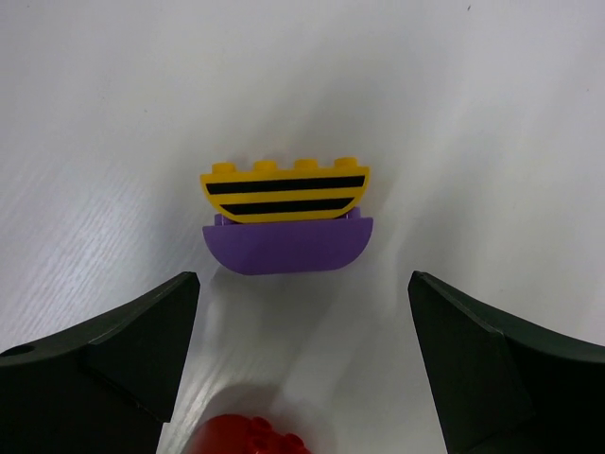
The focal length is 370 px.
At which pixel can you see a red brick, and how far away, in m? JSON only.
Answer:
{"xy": [251, 437], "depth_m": 0.146}

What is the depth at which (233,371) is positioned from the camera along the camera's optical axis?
0.165 metres

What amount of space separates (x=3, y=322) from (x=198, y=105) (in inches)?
5.00

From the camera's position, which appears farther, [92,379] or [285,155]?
[285,155]

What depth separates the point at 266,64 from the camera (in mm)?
169

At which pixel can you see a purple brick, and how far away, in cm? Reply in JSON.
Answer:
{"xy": [288, 246], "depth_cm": 13.7}

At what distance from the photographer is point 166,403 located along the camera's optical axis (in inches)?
4.60

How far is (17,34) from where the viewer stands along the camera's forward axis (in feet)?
0.533

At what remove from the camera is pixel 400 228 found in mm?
171

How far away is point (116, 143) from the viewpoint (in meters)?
0.164

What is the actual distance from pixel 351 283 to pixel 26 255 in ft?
0.469

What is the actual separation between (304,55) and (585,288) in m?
0.172

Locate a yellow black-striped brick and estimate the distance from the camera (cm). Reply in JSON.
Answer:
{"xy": [284, 189], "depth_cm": 13.8}

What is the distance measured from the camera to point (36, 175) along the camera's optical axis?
0.162 m

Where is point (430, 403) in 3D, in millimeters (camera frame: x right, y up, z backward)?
(56, -79, -169)

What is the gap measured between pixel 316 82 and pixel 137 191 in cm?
9.4

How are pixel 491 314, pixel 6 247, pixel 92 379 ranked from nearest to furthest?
1. pixel 92 379
2. pixel 491 314
3. pixel 6 247

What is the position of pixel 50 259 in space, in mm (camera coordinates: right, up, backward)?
(-113, -12, -161)

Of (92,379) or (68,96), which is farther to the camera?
(68,96)

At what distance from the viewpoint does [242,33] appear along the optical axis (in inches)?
6.64
